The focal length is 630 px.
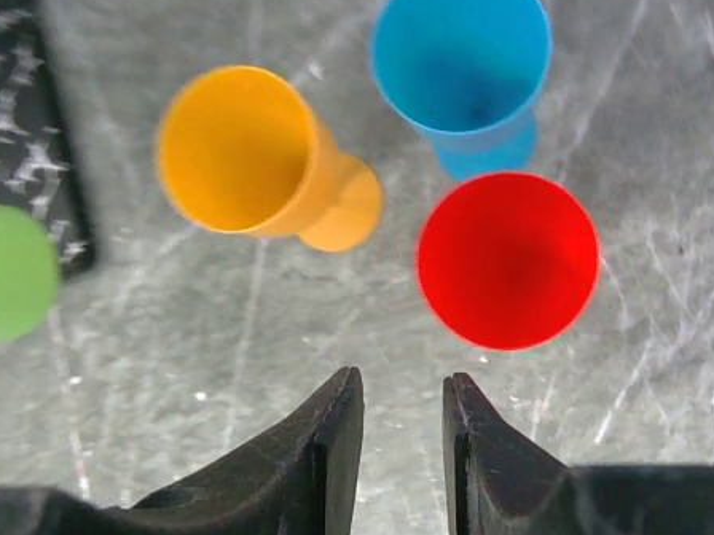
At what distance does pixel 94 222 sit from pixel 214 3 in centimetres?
19.9

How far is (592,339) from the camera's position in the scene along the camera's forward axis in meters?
0.424

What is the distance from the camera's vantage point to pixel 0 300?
0.359m

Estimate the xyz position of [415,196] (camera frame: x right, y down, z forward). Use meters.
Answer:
(0.043, -0.052, 0.465)

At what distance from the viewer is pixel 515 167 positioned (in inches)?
17.31

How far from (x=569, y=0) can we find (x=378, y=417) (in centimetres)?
33.3

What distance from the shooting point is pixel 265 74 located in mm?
321

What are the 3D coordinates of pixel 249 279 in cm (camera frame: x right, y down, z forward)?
(-8.2, 1.0, 49.6)

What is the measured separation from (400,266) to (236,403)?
0.547 ft

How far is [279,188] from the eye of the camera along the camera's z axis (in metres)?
0.419

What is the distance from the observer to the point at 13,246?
367 mm

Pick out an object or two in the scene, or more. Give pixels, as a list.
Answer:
- red glass (509, 260)

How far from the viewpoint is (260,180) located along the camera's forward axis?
1.319 ft

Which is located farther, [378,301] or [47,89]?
[47,89]

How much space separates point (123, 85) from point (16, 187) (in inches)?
4.63

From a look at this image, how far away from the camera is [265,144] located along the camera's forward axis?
395 mm

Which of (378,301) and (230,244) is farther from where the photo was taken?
(230,244)

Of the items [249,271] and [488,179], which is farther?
[249,271]
